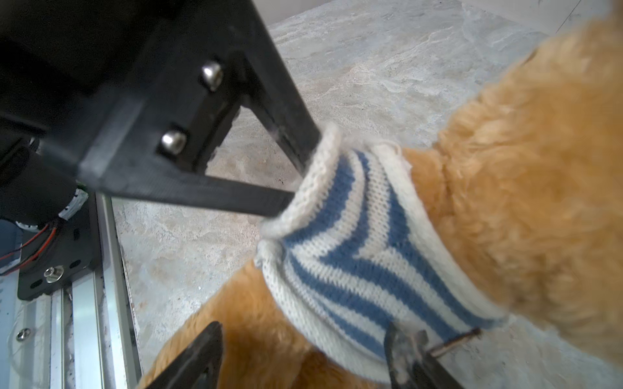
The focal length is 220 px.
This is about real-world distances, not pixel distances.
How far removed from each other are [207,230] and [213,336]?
6.87 inches

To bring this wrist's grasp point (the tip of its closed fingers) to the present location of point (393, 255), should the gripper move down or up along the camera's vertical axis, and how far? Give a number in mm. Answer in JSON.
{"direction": "up", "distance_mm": 34}

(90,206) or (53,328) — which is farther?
(90,206)

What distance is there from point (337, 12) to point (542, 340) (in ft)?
1.899

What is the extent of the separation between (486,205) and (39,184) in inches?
14.31

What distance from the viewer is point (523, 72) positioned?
7.7cm

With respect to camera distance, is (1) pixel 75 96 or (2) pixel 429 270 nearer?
(1) pixel 75 96

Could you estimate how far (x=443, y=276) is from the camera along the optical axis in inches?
3.26

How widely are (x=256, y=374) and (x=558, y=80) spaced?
146mm

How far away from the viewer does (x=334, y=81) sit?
1.156 feet

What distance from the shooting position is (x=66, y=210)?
9.72 inches

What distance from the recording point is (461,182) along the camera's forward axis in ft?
0.277

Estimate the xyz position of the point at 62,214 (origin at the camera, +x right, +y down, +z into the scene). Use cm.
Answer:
(-26.4, 0.4, 24.3)

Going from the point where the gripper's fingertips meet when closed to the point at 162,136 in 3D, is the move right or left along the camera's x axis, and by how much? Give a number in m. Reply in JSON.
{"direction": "left", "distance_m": 0.036}

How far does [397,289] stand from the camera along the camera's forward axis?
3.32 inches

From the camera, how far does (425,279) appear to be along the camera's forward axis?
3.31 inches

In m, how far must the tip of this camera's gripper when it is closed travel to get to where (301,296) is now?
0.019

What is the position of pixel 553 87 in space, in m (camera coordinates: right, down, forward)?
(0.080, -0.036, 0.070)

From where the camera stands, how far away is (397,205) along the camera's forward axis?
80 millimetres

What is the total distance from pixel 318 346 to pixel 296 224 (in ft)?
0.156

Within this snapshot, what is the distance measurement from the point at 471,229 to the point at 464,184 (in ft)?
0.053

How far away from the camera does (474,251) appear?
0.275 feet

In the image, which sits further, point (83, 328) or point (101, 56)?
point (83, 328)

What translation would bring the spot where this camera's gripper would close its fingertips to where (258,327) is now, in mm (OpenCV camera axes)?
(-17, -2, 1)

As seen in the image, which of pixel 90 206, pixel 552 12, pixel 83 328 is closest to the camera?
pixel 83 328

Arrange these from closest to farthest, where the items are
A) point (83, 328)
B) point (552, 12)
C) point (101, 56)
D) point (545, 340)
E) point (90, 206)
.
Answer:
1. point (101, 56)
2. point (545, 340)
3. point (83, 328)
4. point (90, 206)
5. point (552, 12)

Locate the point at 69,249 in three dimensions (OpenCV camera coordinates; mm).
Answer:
(-243, 39, 231)
